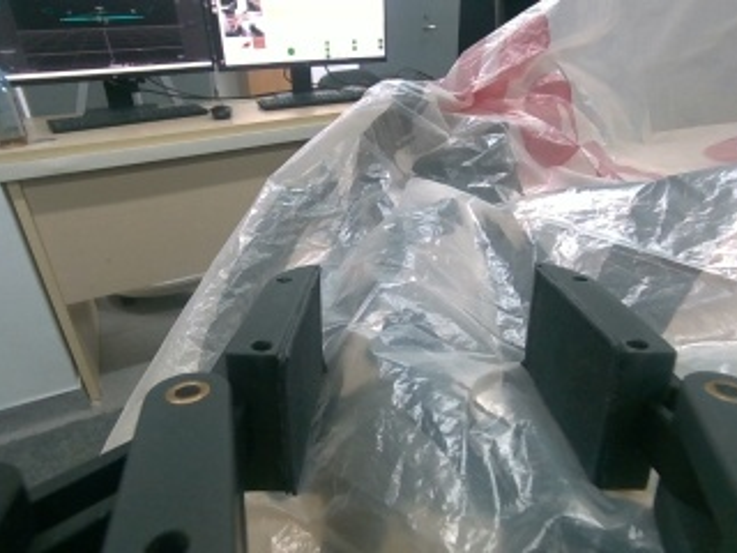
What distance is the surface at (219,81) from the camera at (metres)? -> 1.960
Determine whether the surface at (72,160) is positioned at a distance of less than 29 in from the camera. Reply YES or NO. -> NO
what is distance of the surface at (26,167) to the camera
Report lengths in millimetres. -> 1169
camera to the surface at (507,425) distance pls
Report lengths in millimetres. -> 93
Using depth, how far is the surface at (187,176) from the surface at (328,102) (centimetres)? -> 54.7
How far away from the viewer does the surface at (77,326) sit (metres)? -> 1.430
